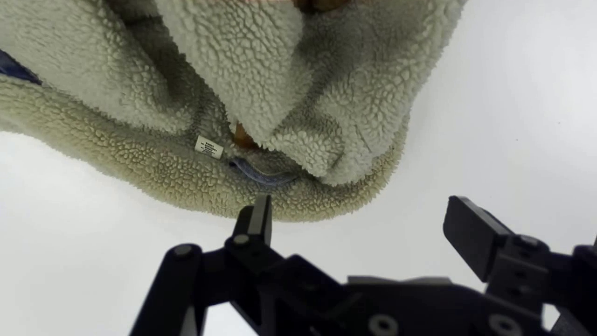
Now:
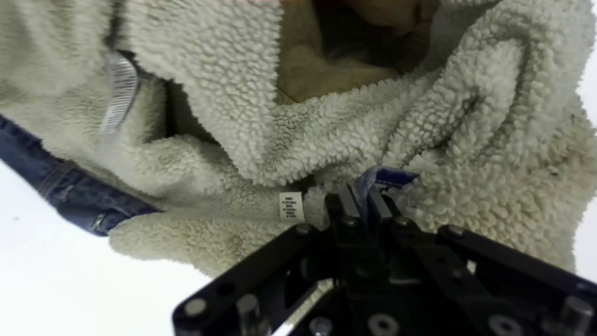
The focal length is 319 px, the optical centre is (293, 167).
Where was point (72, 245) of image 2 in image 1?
out of view
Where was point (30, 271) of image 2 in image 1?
out of view
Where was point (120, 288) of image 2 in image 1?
out of view
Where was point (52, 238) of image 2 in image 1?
out of view
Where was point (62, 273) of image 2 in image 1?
out of view
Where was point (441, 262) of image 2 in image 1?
on the gripper
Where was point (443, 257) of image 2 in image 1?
on the gripper
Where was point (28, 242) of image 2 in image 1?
out of view
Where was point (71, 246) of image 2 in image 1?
out of view
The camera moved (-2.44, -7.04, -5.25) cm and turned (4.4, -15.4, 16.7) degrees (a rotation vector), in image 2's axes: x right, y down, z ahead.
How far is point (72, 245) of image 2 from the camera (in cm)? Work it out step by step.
Match in image 1: out of view, so can't triangulate
Depth ≈ 44.8 cm
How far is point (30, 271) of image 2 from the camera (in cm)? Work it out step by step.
Match in image 1: out of view, so can't triangulate
Depth ≈ 47.8 cm
